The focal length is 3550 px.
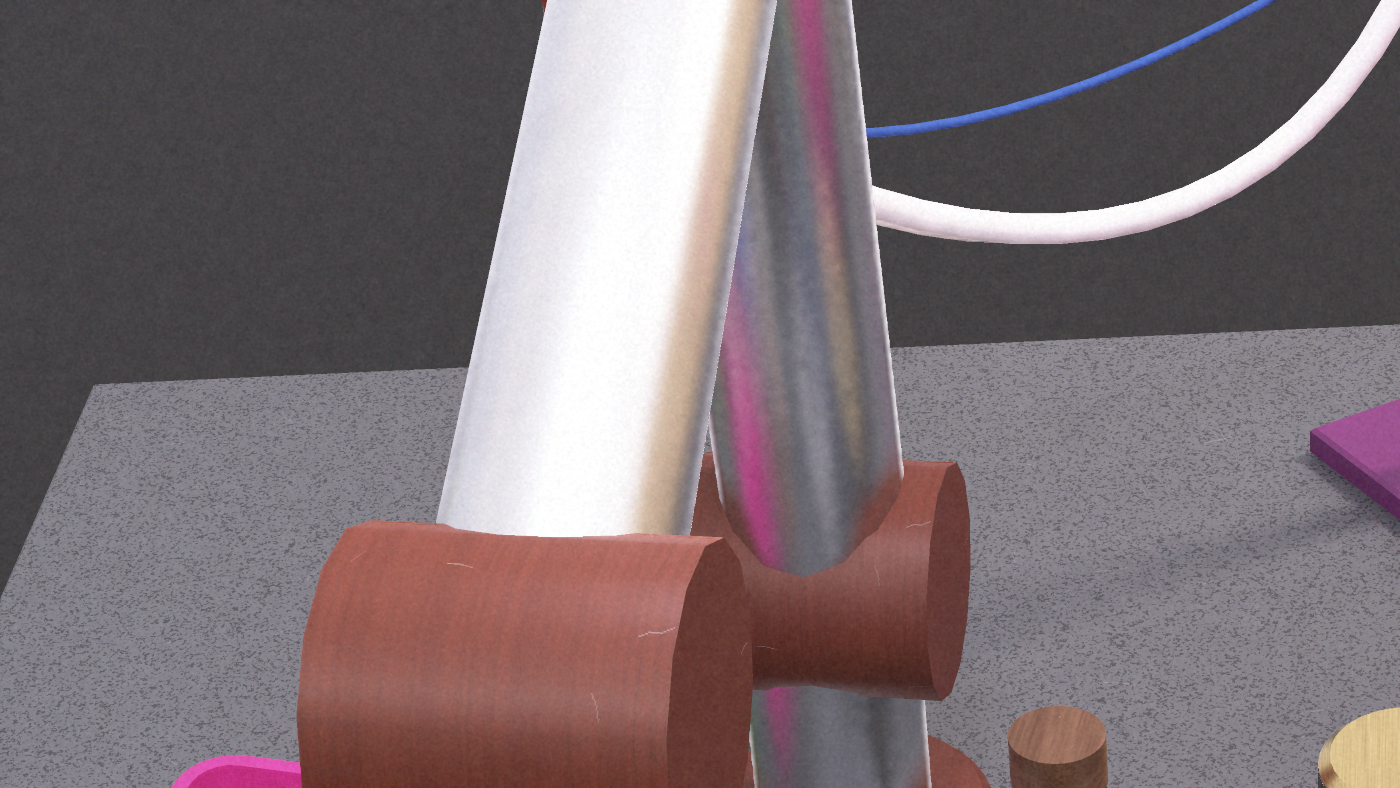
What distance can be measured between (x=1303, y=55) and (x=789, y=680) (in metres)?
2.213

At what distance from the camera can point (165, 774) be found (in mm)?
1511

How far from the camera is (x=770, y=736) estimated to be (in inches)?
52.99

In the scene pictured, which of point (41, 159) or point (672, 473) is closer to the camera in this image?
point (672, 473)

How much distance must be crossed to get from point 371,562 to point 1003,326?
214.1 cm

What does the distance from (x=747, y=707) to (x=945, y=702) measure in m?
0.563

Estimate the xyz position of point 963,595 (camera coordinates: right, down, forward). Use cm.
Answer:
(10.0, 7.7, 135.4)

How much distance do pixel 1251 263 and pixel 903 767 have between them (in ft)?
5.852

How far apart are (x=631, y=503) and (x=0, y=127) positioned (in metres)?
2.739

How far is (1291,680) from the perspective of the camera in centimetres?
149.2

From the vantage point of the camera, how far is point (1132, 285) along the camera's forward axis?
3057 mm

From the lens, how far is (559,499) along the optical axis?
3.012ft

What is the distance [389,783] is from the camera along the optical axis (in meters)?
0.890

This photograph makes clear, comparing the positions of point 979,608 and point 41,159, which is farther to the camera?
point 41,159

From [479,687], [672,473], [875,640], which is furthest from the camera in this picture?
[875,640]

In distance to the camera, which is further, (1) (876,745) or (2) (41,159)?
(2) (41,159)

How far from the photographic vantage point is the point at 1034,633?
5.051ft

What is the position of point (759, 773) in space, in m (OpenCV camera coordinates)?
(0.023, 0.146, 1.365)

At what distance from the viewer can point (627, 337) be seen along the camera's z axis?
3.122 ft

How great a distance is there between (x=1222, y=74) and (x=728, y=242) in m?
2.465

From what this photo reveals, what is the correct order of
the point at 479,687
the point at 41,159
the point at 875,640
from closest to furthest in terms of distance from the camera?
the point at 479,687, the point at 875,640, the point at 41,159

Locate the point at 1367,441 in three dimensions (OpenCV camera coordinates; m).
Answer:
(0.305, 0.022, 1.621)

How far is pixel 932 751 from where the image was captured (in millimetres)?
1413
